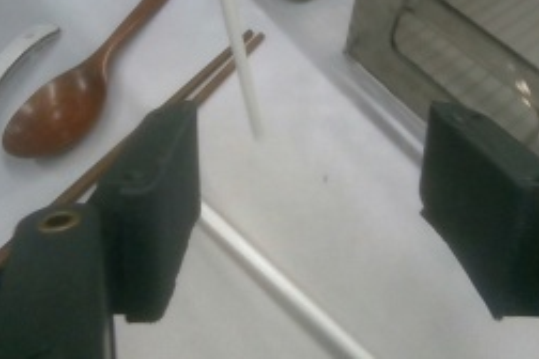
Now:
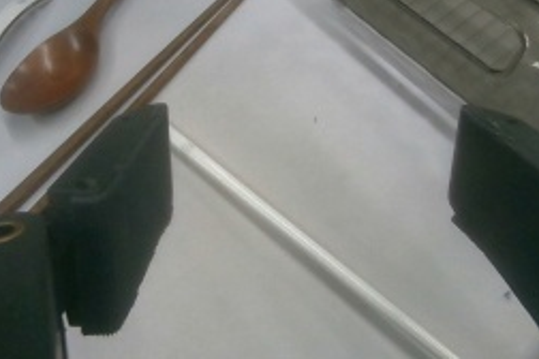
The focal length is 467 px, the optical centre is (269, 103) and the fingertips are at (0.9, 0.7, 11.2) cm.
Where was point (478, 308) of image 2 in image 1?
out of view
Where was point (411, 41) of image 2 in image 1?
[422, 102]
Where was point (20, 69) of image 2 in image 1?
[24, 108]
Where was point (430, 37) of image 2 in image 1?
[440, 99]
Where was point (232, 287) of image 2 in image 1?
out of view
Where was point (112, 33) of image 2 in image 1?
[121, 75]
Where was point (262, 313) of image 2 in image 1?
out of view
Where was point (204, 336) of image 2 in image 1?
out of view
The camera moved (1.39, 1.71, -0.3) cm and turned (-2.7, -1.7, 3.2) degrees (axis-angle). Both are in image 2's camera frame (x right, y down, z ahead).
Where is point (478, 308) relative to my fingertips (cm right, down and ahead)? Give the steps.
Match in image 1: out of view, so can't triangulate
Depth by eye ≈ 18.8 cm
Right of the camera ≈ 8.5 cm
Down from the camera ≈ 8.4 cm
From the fingertips = (right, down, depth) − fingertips = (8.5, 8.4, 18.8) − (0.9, 0.7, 11.2) = (7.6, 7.7, 7.6) cm
If I closed now, would that point be between the fingertips? no
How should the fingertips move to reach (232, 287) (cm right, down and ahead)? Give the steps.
Match in image 1: out of view, so can't triangulate
Depth by eye ≈ 19.7 cm
Right of the camera = (x − centre x) × depth ÷ focal length = (232 − 269) × 19.7 ÷ 467 = -1.6 cm
Down from the camera = (y − centre y) × depth ÷ focal length = (287 − 103) × 19.7 ÷ 467 = 7.8 cm
From the fingertips = (right, down, depth) − fingertips = (-1.6, 7.8, 19.7) − (0.9, 0.7, 11.2) = (-2.5, 7.1, 8.5) cm
If I closed now, would that point be between the fingertips? no
